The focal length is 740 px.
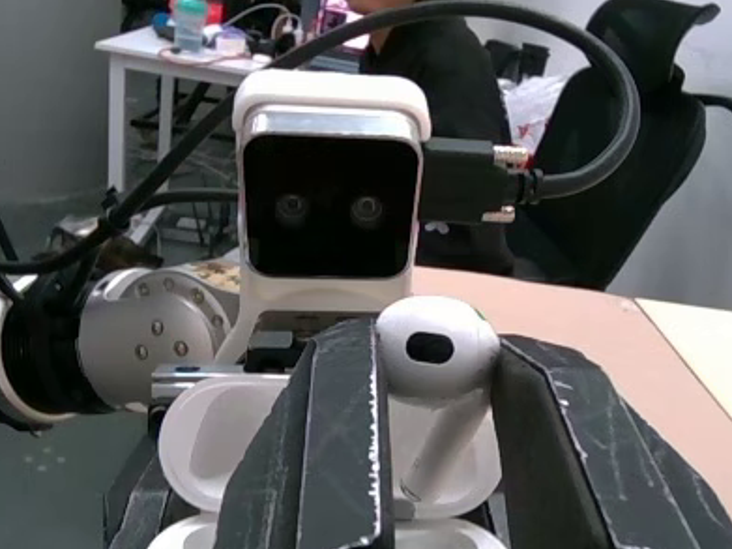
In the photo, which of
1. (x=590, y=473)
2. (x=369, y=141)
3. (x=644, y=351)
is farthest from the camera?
(x=644, y=351)

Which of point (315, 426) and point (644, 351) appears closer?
point (315, 426)

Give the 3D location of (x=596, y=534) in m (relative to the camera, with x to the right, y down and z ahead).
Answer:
(0.019, 0.021, 0.059)

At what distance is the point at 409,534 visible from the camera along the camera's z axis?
10.7 cm

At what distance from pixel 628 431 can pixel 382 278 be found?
0.117 meters

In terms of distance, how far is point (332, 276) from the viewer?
18.1 cm

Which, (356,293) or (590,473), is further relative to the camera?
(356,293)

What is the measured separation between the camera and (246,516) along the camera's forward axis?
0.063 metres

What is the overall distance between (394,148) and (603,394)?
9.9 centimetres

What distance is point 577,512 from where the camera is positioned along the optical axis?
6.3 centimetres

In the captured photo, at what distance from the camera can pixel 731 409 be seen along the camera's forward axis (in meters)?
0.549

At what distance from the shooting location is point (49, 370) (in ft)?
0.928

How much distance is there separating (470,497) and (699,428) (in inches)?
18.33

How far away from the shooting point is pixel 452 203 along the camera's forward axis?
0.184m

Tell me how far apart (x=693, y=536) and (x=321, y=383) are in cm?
3.7

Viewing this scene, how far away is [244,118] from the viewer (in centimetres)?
16.9

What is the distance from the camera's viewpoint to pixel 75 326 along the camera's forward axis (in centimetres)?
27.9

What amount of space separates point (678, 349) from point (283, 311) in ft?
1.797

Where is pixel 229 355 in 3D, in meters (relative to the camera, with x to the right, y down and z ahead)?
(-0.036, 0.021, 0.198)

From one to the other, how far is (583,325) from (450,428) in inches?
23.00

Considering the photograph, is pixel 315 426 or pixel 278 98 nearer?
pixel 315 426

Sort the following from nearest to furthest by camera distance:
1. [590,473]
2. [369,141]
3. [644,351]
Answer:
[590,473] < [369,141] < [644,351]

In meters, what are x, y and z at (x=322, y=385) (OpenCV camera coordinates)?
(-0.004, 0.011, 0.076)
